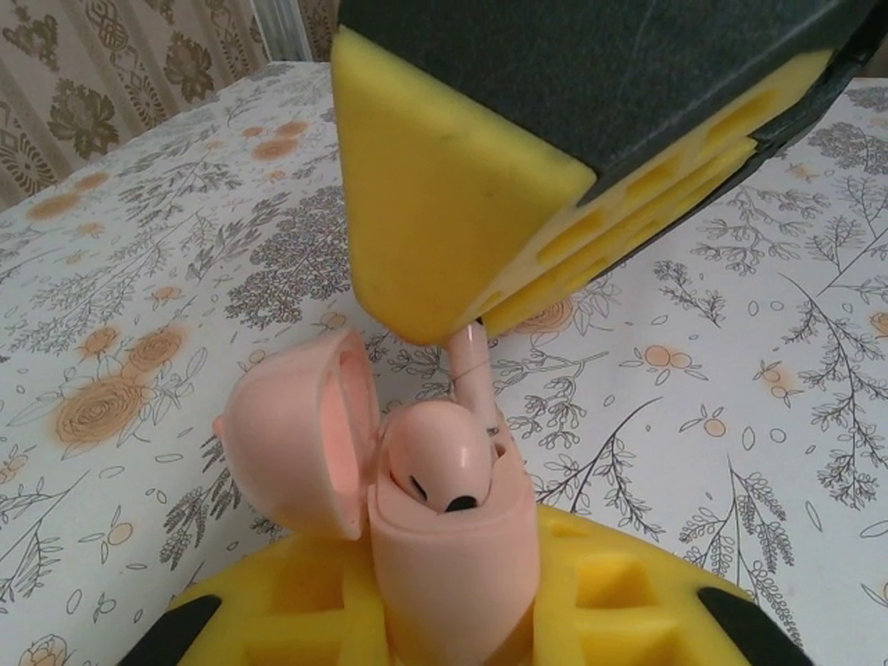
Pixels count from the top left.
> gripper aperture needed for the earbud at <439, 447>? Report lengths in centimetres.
~1.2 centimeters
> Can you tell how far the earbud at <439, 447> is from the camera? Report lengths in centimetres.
~6.2 centimeters
